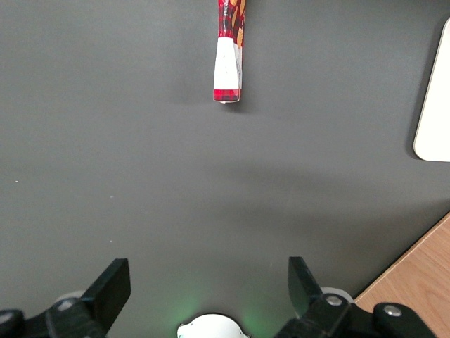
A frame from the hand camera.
gripper translation to the red cookie box at pixel (x=228, y=60) (centimeters; count right and down and forward as positive): 1.7, -17.6, 27.3
